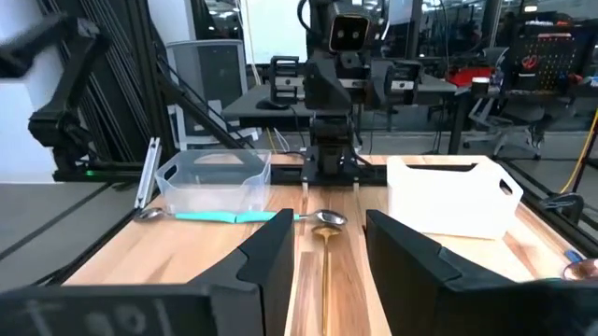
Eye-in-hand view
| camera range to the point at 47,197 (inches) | 94.4 |
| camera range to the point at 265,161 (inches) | 25.1 |
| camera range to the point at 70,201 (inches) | 92.1 |
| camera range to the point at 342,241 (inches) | 18.8 |
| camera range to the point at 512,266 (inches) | 16.2 |
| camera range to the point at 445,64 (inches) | 95.4 |
